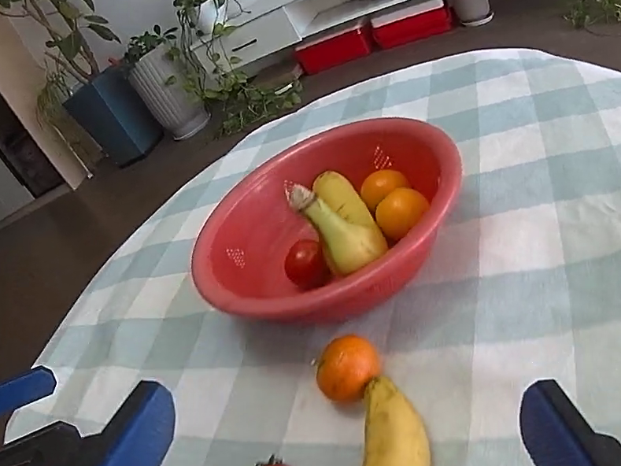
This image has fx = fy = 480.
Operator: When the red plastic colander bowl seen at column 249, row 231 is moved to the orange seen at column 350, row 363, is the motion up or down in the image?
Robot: down
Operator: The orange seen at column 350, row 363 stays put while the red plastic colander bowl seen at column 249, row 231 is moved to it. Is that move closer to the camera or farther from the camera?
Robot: closer
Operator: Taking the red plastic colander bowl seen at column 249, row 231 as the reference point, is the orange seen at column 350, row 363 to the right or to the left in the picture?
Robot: right
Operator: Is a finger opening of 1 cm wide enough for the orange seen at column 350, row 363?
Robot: nope
